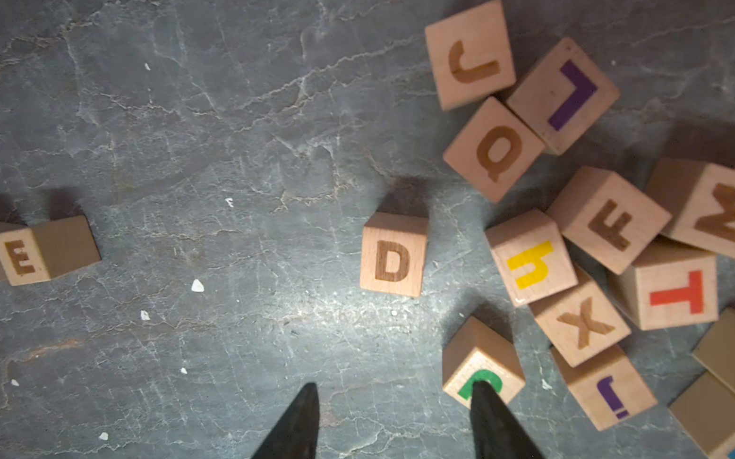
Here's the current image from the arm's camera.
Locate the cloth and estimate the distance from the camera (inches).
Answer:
I'd need a view that shows the cloth, and this one doesn't.
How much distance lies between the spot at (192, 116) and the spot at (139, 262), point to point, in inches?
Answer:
Roughly 3.9 in
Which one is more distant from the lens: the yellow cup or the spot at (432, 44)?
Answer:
The camera can't see the yellow cup from here.
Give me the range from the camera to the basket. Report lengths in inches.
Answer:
I'd need a view that shows the basket, and this one doesn't.
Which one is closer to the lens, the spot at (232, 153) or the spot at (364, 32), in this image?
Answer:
The spot at (364, 32)
